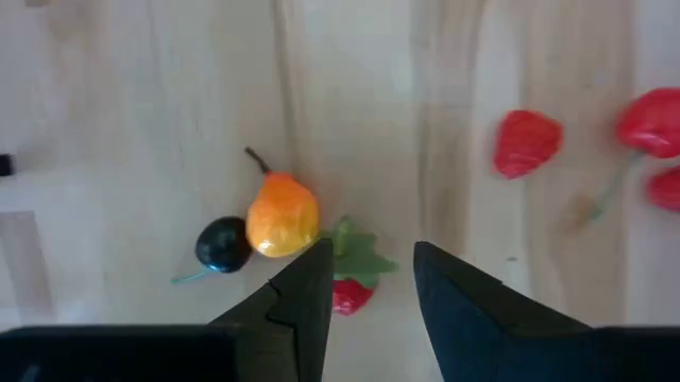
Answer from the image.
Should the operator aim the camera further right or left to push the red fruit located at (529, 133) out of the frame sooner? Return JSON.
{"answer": "left"}
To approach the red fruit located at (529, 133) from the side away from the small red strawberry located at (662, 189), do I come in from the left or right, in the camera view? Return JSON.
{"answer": "left"}
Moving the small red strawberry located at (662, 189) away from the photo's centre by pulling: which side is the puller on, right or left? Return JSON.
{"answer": "right"}
